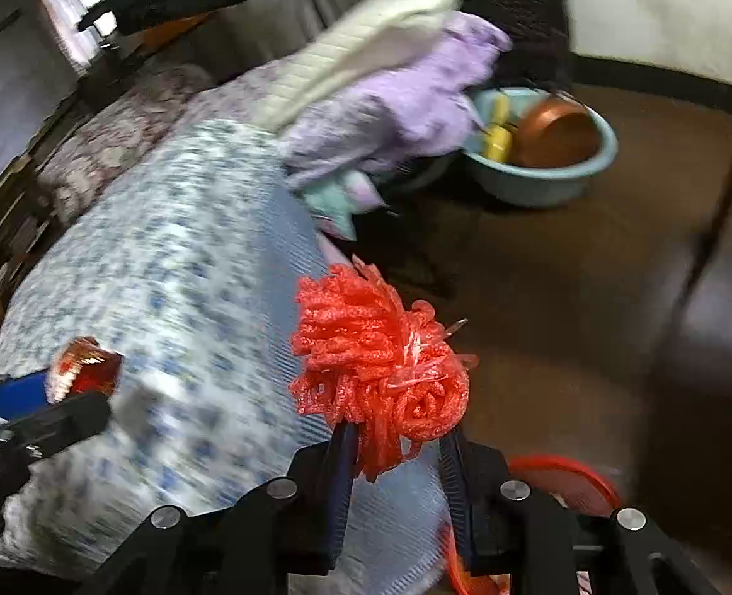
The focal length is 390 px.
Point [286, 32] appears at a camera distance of 135.6 centimeters.
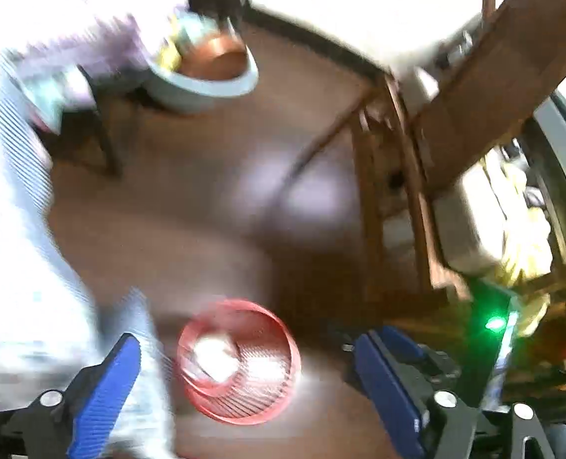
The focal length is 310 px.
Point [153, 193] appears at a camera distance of 68.9 centimeters.
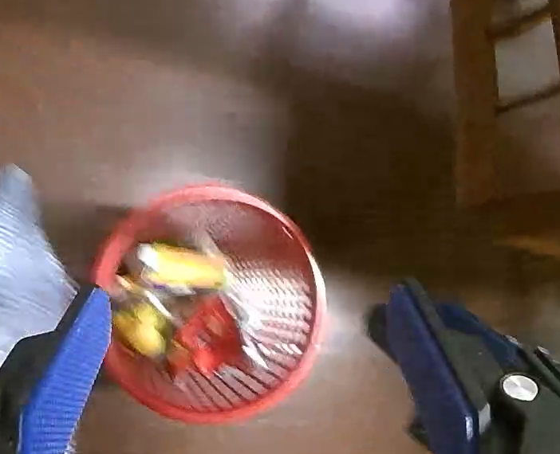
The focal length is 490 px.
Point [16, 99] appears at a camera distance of 50.6 centimeters.
